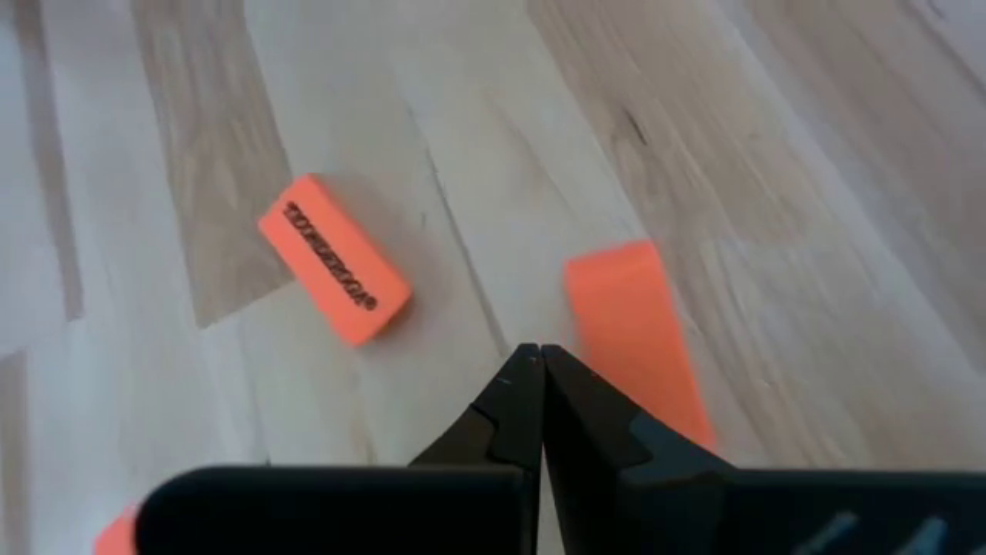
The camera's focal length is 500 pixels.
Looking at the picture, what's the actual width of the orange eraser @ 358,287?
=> 2.2 cm.
